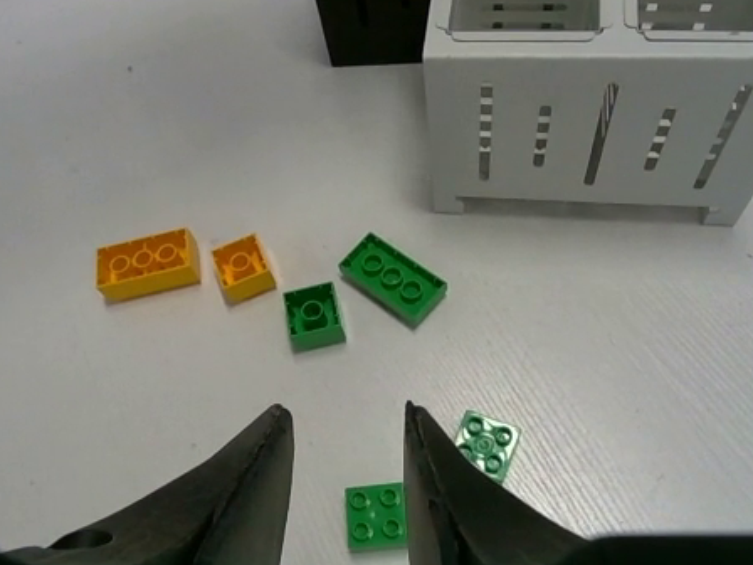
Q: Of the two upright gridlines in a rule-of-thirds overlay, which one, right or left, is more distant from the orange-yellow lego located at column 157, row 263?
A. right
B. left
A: A
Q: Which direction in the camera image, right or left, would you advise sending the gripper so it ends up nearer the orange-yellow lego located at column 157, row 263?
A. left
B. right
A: A
